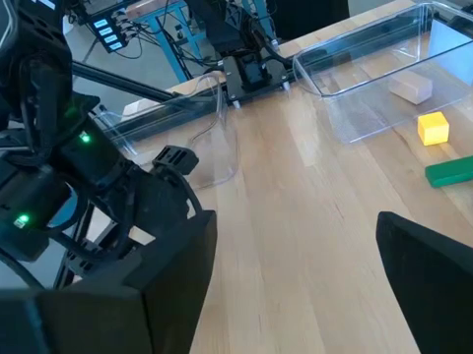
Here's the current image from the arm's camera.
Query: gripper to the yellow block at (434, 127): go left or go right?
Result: right
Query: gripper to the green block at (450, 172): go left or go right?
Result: right
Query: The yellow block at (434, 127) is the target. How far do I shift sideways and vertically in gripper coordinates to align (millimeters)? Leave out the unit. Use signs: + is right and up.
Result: 209, -32
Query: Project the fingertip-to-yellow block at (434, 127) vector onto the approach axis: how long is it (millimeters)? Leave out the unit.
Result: 311
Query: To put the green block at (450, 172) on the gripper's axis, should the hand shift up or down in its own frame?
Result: down
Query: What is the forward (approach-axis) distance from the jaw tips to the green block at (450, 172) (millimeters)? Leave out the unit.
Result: 255
